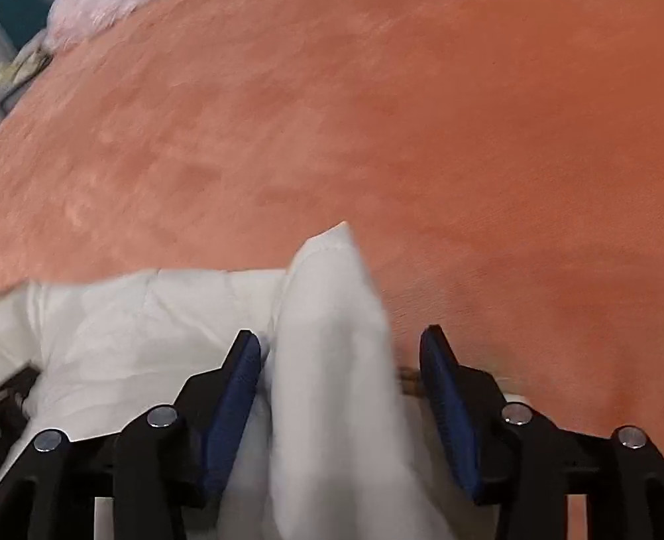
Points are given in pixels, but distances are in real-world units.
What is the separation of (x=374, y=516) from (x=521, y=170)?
0.533 feet

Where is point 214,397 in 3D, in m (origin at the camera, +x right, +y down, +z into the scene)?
(-0.027, 0.030, 0.089)

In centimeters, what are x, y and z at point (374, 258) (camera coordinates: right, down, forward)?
(1.8, -0.5, 17.9)

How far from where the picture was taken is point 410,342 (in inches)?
5.95

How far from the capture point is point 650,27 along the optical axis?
0.697 ft

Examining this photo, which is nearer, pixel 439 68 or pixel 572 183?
pixel 572 183

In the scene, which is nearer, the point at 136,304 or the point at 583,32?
the point at 136,304

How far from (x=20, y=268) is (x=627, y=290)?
425mm

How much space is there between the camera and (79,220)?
0.294 m

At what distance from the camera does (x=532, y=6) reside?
0.894 ft

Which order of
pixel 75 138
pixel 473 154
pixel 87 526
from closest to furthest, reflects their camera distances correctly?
pixel 87 526 < pixel 473 154 < pixel 75 138

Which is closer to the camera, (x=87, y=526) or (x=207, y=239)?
(x=87, y=526)

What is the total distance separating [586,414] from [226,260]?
0.584ft

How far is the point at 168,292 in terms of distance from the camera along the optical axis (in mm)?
172

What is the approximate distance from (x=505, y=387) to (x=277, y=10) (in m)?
0.498

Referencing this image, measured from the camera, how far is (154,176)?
0.938 feet

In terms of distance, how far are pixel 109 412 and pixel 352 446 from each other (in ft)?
0.309

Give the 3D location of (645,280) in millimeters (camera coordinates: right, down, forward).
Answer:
(123, 7, 126)

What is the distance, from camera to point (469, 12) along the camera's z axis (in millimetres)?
290

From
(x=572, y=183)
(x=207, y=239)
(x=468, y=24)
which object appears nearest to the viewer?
(x=572, y=183)

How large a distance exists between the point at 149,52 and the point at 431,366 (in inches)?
25.54

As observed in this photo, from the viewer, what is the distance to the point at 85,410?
0.133 metres

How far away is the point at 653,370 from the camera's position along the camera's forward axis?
0.354 feet
